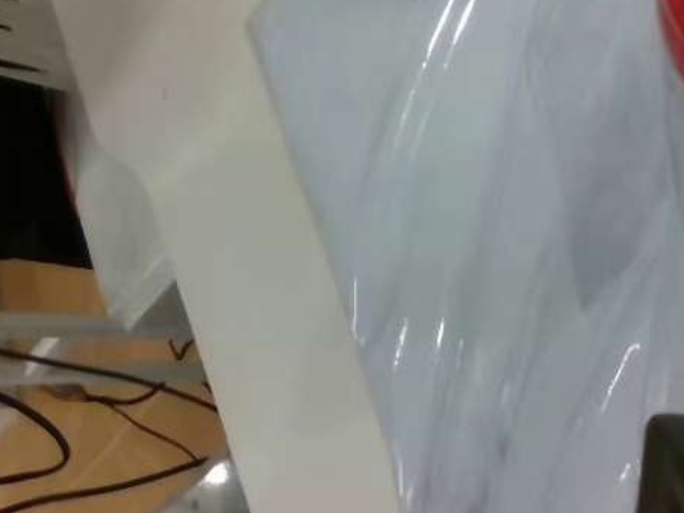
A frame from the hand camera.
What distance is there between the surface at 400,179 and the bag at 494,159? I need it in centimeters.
They're about 4.0 centimeters apart.
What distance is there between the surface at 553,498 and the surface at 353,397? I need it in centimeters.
They're about 8.4 centimeters apart.
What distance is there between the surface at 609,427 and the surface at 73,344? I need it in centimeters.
They're about 87.7 centimeters apart.
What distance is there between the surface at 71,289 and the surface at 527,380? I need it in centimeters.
They're about 150.2 centimeters apart.
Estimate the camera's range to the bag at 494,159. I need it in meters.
That's 0.298 meters.
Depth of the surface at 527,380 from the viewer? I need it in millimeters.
It's roughly 281 millimeters from the lens.
